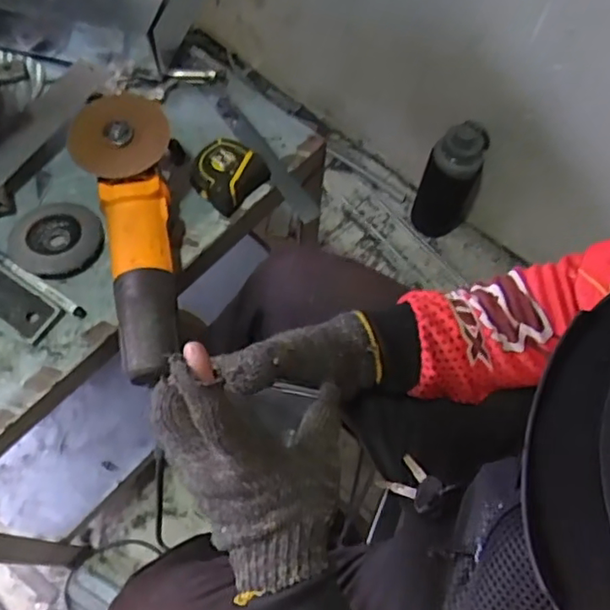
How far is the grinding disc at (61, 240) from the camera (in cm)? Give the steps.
Edge pixels: (7, 240), (104, 240)
True size ≈ 10.3 cm
Size in pixels = 104 - 7 = 97 px
Focal length ≈ 610 px
Distance from the camera = focal length × true size / size in pixels = 610 × 10.3 / 97 = 64.8 cm
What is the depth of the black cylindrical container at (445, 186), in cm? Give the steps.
Edge pixels: (471, 120), (432, 237)
True size ≈ 23.9 cm
Size in pixels = √((471 - 432)² + (237 - 120)²) = 123 px
Distance from the camera = focal length × true size / size in pixels = 610 × 23.9 / 123 = 118.5 cm
